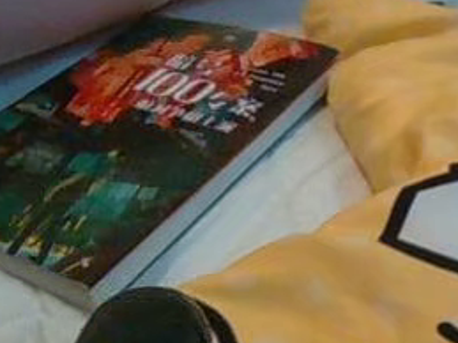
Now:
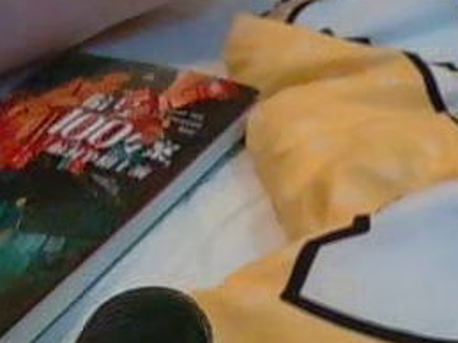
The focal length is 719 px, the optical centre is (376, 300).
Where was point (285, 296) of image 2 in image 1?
[384, 239]
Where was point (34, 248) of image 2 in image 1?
[128, 196]
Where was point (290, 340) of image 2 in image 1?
[391, 280]
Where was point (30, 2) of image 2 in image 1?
out of view
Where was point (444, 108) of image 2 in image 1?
out of view
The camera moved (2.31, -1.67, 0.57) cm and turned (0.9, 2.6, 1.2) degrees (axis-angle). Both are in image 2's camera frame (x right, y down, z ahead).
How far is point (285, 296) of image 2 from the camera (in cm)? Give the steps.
Match in image 1: (384, 239)
Lens distortion: small
Corrected for the turn = (384, 239) rotated by (-0.9, -2.6, -1.2) degrees = (350, 251)
Disparity in x = 350 - 285 = 65 px
Pixels from centre = 350 - 376 = -26 px
Depth = (focal length * move right - pixels from centre * move ahead) / disparity = (719 * 2.31 - (-26) * 0.57) / 65 = (1660.89 - (-14.82)) / 65 = 1675.71 / 65 = 25.8 cm
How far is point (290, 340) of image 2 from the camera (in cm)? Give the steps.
Match in image 1: (391, 280)
Lens distortion: small
Corrected for the turn = (391, 280) rotated by (-0.9, -2.6, -1.2) degrees = (358, 291)
Disparity in x = 358 - 290 = 68 px
Pixels from centre = 358 - 376 = -18 px
Depth = (focal length * move right - pixels from centre * move ahead) / disparity = (719 * 2.31 - (-18) * 0.57) / 68 = (1660.89 - (-10.26)) / 68 = 1671.15 / 68 = 24.6 cm
